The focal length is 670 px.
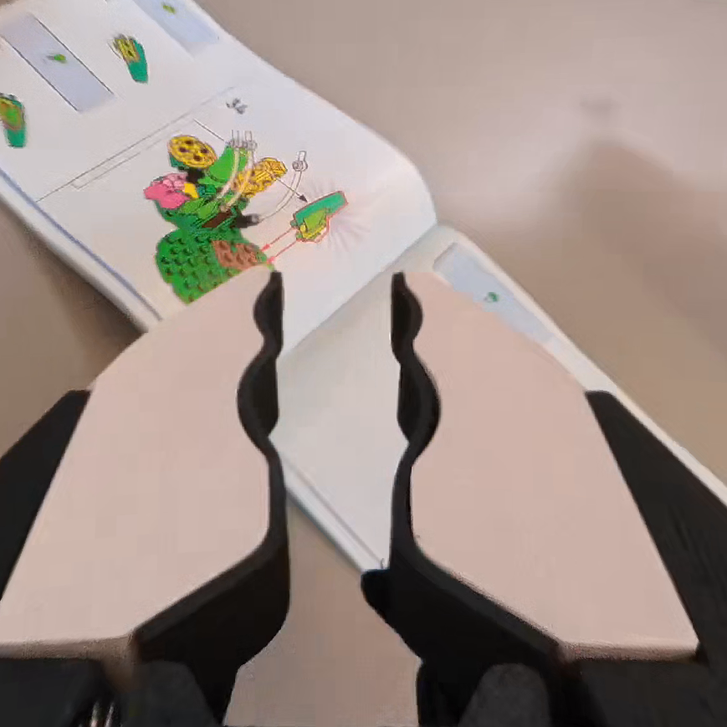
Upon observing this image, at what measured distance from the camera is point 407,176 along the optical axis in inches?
10.54

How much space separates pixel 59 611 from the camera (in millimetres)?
67

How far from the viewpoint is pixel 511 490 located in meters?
0.081

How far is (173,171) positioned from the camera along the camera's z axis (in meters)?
0.253

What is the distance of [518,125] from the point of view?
0.317 m

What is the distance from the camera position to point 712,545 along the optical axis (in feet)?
0.249

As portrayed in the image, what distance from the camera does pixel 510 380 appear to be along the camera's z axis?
0.098 metres

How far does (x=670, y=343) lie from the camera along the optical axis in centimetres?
29.2

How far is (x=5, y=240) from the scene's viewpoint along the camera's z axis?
23.5cm
